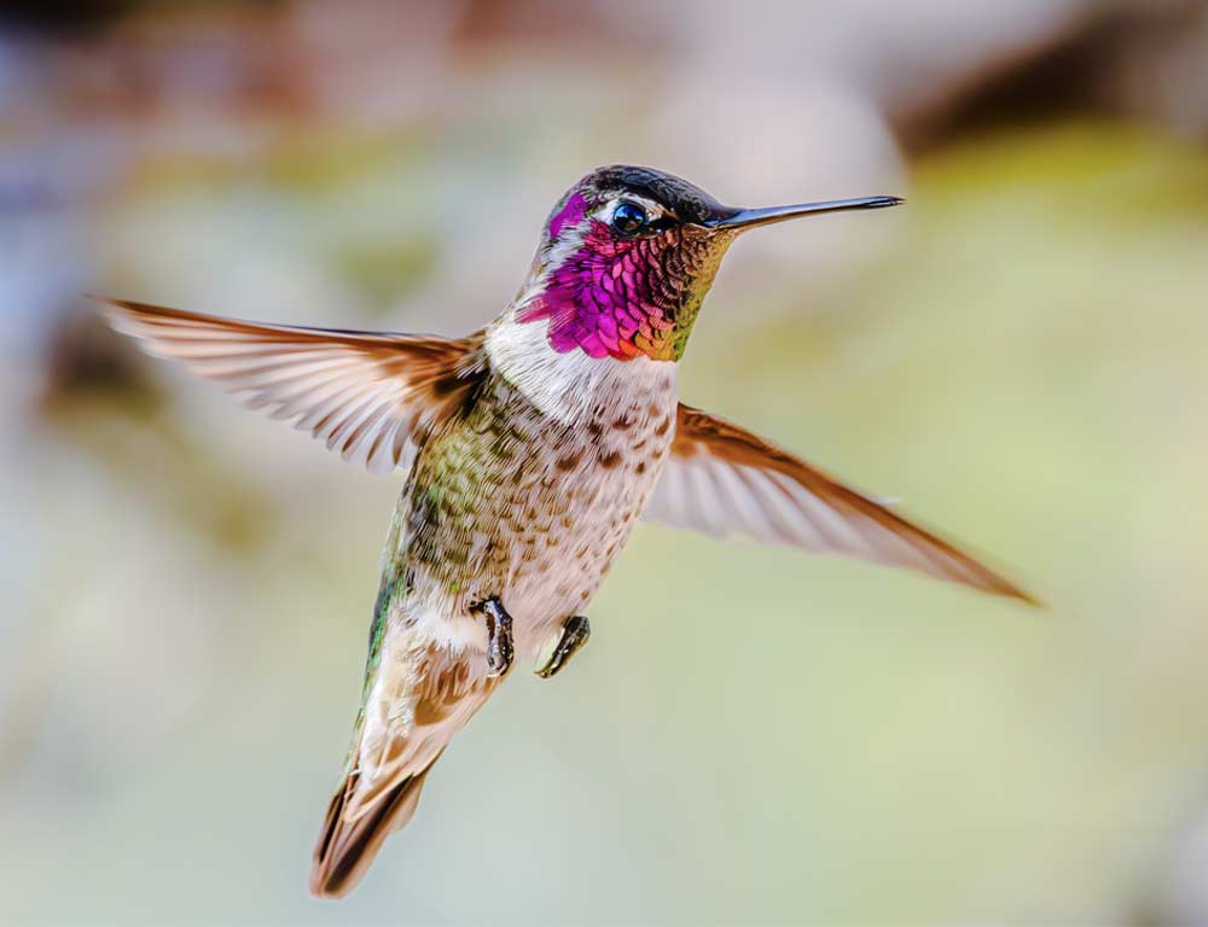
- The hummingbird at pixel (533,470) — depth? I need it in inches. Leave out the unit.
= 7
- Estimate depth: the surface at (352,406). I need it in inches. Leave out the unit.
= 7
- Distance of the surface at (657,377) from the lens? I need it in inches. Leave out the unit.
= 7
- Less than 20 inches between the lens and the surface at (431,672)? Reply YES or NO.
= YES
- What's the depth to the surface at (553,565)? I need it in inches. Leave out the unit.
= 7
